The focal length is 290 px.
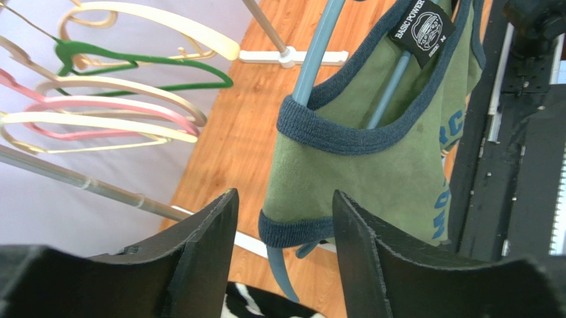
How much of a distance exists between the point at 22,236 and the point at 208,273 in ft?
2.377

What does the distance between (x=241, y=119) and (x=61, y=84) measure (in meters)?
0.497

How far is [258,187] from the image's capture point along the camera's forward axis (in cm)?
73.9

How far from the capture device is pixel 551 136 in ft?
1.603

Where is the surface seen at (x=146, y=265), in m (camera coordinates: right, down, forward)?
(-0.026, 0.019, 0.053)

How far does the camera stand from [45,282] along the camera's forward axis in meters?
0.035

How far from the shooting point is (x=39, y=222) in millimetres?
605

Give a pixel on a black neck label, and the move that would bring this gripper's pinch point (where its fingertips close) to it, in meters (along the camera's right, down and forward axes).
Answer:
[425, 30], offset (0.099, -0.112, 0.052)

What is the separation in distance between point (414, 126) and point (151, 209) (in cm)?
50.2

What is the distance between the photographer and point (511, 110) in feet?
1.749

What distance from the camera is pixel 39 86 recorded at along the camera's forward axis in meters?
0.389

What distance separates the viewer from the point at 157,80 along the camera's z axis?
0.763 meters

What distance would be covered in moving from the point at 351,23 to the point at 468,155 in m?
0.474

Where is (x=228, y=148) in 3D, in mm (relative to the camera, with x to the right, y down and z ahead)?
(-170, -38, 833)

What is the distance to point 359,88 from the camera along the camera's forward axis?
0.189 metres

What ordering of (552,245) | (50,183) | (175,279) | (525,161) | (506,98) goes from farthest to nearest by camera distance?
1. (50,183)
2. (506,98)
3. (525,161)
4. (552,245)
5. (175,279)

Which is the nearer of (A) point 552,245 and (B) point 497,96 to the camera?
(A) point 552,245

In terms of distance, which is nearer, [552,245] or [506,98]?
[552,245]
